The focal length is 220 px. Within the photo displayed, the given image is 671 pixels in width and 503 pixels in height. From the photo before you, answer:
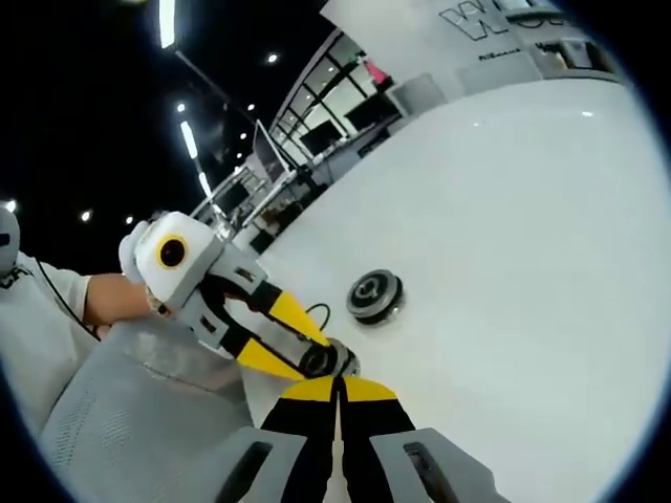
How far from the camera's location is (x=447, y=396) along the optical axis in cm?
8.7

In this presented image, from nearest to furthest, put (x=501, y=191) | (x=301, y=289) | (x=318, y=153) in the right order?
(x=501, y=191) → (x=301, y=289) → (x=318, y=153)

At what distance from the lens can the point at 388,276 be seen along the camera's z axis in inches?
6.14

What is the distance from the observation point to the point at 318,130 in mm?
2437

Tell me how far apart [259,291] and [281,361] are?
0.05 metres

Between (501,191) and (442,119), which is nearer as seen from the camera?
(501,191)

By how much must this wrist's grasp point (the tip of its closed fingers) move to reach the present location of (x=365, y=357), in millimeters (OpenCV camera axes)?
(14, -1, 15)

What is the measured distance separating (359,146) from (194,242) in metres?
2.18

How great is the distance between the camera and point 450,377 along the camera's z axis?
94mm

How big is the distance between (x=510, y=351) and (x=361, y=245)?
202mm

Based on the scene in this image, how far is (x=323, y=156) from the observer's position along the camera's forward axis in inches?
99.58

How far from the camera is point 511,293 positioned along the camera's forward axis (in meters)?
0.10

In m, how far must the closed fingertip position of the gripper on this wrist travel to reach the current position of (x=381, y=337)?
0.04

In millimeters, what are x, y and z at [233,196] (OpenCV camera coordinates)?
(-1798, -1219, 3368)

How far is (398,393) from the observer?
0.348ft

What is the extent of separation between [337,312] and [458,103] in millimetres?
963

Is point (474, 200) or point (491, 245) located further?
point (474, 200)

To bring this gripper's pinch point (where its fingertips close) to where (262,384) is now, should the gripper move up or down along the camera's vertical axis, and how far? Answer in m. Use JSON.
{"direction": "down", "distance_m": 0.051}

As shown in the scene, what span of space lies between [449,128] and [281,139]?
17.373 ft

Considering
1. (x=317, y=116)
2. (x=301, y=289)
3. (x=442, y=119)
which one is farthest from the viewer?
(x=317, y=116)

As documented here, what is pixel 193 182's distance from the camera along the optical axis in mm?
3886

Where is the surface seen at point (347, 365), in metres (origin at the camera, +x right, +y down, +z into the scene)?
(0.006, 0.060, 0.127)

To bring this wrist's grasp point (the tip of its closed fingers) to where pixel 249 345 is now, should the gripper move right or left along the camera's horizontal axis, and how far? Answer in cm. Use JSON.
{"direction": "left", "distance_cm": 6.4}

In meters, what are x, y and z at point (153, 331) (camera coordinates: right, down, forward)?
(-0.271, 0.094, 0.232)

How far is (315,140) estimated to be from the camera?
2.46 m

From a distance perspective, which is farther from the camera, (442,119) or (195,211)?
(195,211)

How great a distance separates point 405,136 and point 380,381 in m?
0.73
